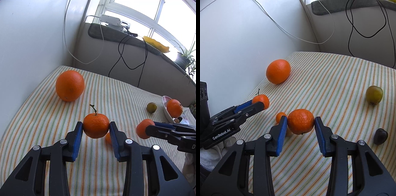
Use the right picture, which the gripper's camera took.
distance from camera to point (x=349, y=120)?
5.1 inches
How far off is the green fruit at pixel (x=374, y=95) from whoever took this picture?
4.3 inches
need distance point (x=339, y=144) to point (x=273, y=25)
15.3 inches
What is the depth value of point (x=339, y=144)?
2.6 inches
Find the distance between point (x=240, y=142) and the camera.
2.5 inches
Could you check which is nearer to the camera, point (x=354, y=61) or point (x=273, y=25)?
Point (x=354, y=61)
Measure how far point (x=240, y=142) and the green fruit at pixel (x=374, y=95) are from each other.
7.1 inches
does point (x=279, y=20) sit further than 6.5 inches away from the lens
Yes
